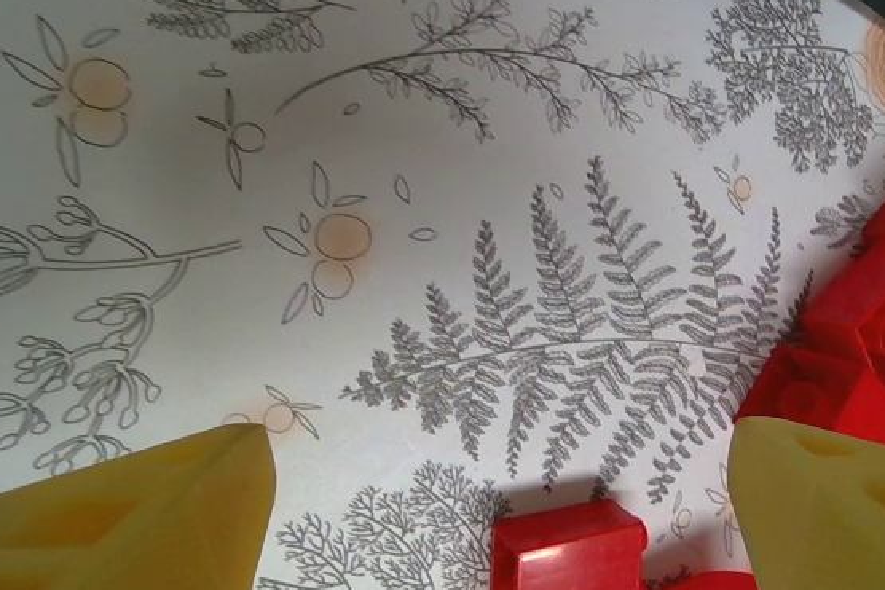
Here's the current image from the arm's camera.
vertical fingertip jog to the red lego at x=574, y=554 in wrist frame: Down: 7.4 centimetres.
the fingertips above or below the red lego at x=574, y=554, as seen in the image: Above.
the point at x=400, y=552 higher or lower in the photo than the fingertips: Lower.
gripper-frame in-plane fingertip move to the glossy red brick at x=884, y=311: Right: 12.2 centimetres, down: 3.8 centimetres.
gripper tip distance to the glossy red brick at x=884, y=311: 15.8 centimetres.
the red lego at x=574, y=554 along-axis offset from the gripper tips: 3.6 centimetres.
